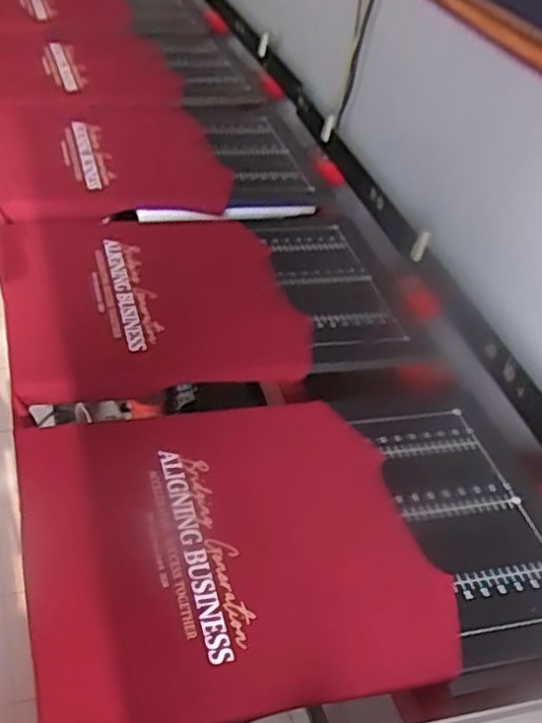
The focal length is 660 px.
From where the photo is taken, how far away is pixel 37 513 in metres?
0.70

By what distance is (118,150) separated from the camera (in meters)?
1.45

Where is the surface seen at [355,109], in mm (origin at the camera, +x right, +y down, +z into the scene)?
(153, -442, 1513)

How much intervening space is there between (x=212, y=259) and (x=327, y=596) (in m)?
0.64

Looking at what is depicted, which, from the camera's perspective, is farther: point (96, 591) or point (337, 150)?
point (337, 150)

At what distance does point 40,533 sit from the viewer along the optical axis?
681 millimetres

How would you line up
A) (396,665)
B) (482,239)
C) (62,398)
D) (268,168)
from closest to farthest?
1. (396,665)
2. (62,398)
3. (482,239)
4. (268,168)

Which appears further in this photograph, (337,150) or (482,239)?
(337,150)

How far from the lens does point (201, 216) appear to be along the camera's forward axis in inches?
49.27

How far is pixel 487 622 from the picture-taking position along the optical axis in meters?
0.64

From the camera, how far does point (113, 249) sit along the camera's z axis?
109.0cm

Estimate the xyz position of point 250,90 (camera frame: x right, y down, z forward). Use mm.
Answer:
(-56, -554, 1743)

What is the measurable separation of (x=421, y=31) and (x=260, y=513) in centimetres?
93.9

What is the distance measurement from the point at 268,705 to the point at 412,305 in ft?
2.67

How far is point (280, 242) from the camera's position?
1.17 meters

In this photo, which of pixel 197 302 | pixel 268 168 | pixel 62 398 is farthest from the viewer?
pixel 268 168

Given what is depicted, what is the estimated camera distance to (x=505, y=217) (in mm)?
1116

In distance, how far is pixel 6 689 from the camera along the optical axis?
1284 mm

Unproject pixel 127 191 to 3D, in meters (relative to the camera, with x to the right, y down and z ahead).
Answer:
(-0.252, -0.263, 1.269)

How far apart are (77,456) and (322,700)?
40.3 cm

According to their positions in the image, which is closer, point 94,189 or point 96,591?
point 96,591

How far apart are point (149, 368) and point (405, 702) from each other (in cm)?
54.1

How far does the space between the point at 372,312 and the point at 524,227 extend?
23.8 cm
